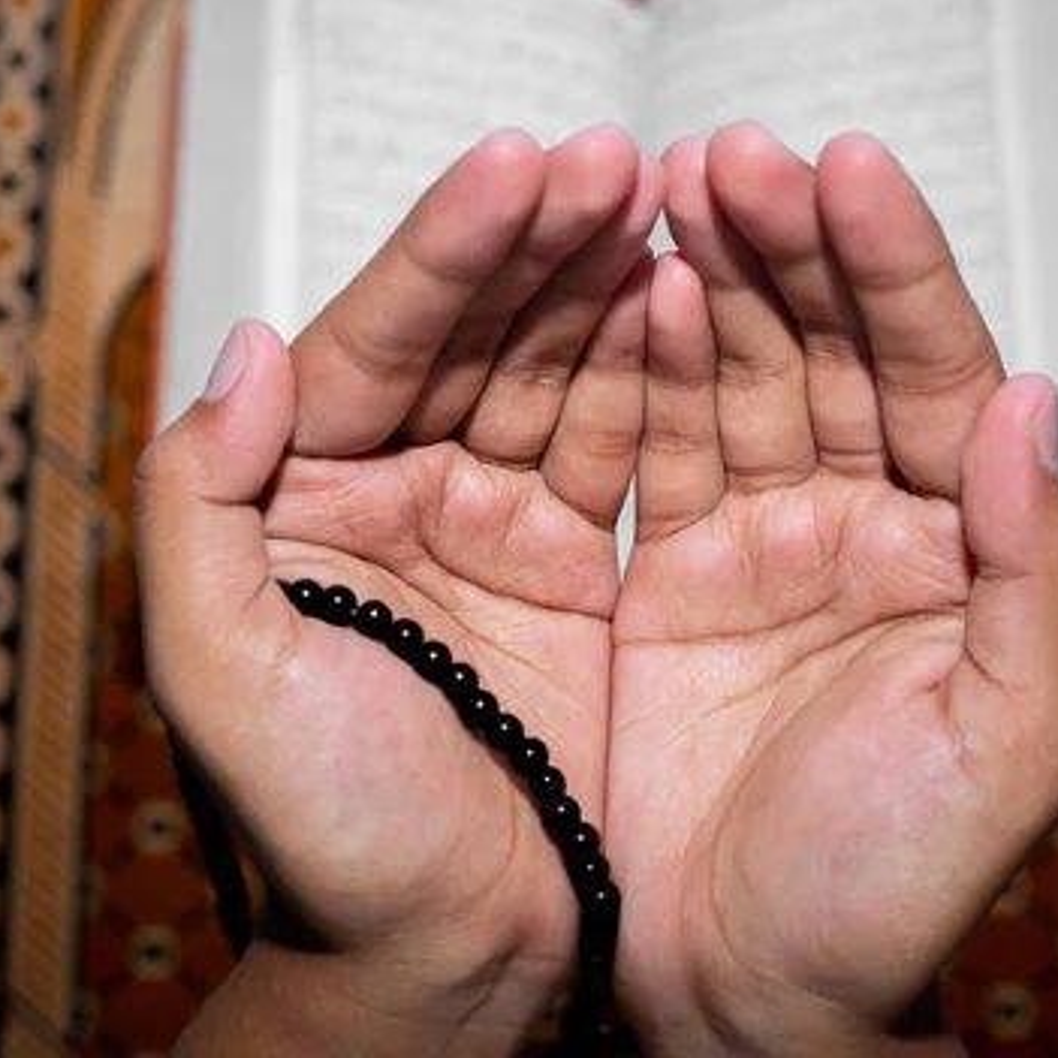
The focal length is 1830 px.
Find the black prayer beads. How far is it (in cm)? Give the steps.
Position in the image: (522, 767)
Edges: (342, 586), (613, 1038)
Size in the image = √((613 - 342)² + (1038 - 586)²) = 527 px
True size ≈ 10.0 cm
Depth = focal length × true size / size in the image = 1830 × 10.0 / 527 = 34.7 cm
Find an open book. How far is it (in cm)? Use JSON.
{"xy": [703, 49], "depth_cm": 54.6}
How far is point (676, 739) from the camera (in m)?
0.363
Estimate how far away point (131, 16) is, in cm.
63.1
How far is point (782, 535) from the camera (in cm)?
35.9
